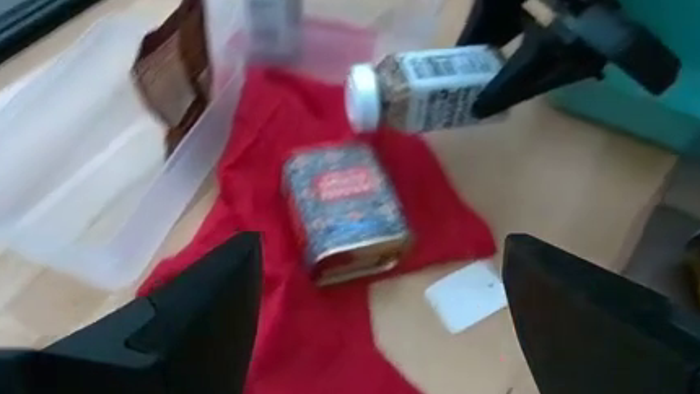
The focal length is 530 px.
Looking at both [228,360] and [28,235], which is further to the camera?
[28,235]

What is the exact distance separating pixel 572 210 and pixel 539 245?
338 mm

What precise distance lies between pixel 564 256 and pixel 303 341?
0.241 metres

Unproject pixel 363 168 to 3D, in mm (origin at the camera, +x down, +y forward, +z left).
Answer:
(-19, 351, -9)

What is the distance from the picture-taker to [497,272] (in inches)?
14.62

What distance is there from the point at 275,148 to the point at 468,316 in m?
0.174

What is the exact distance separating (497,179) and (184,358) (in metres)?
0.380

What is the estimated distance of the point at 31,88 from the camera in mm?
383

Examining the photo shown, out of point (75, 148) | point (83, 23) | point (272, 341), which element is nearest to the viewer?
point (272, 341)

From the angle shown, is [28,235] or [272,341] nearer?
[272,341]

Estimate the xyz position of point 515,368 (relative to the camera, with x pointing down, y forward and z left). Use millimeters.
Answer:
(106, 337, -101)

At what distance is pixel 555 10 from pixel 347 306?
222 mm

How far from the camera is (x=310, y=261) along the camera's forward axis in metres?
0.319

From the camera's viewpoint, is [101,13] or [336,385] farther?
[101,13]

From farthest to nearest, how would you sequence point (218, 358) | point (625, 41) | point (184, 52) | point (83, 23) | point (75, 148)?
point (83, 23) → point (75, 148) → point (184, 52) → point (625, 41) → point (218, 358)

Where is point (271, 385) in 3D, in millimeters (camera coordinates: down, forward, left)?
(102, 291, 44)

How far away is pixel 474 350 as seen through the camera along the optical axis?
34.1 cm

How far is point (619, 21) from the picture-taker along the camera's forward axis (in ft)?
0.861

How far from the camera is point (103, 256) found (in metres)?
0.342

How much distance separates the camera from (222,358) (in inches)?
3.15

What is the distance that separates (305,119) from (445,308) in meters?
0.176

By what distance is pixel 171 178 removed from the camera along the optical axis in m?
0.331

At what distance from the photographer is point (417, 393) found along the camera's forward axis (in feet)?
1.048
